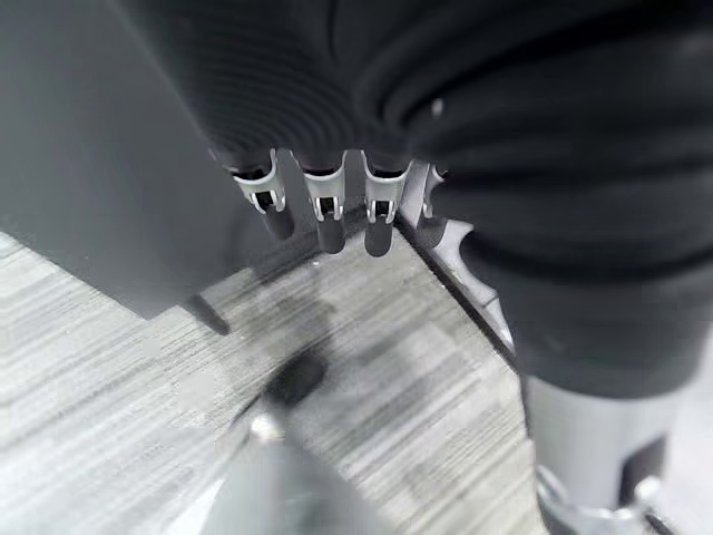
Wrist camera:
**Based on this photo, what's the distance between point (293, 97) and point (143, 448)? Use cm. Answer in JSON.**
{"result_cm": 69.2}

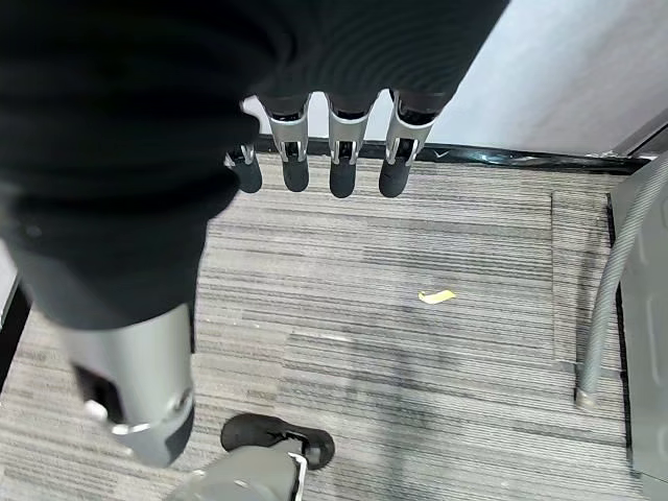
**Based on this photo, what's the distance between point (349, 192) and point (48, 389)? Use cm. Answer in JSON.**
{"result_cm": 75.6}

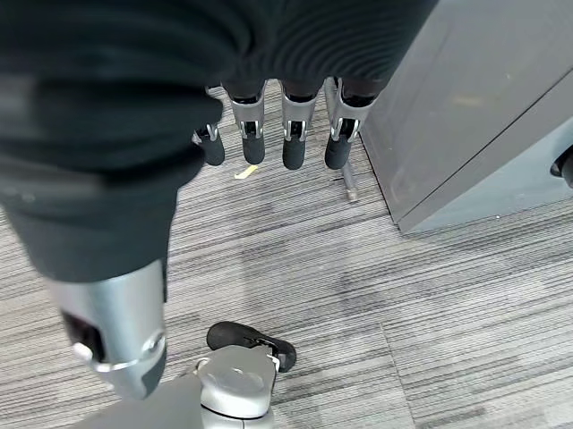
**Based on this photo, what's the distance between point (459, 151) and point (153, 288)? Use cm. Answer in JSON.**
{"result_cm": 42.7}

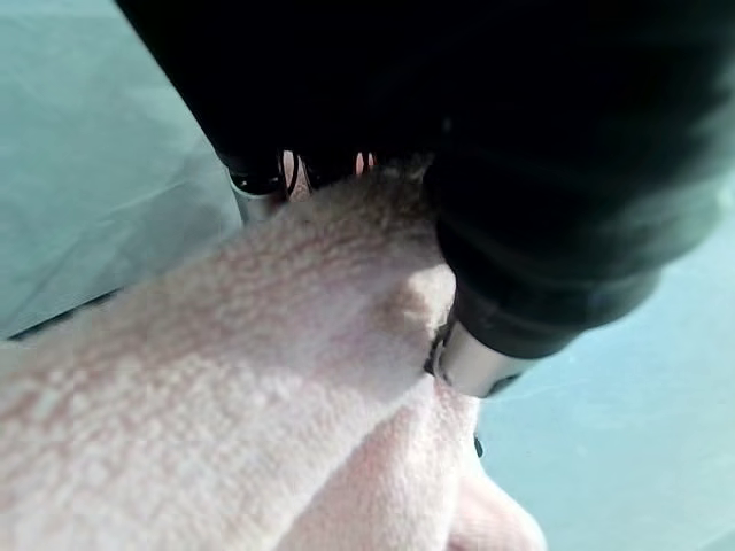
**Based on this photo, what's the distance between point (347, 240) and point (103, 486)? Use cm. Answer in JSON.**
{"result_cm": 7.9}

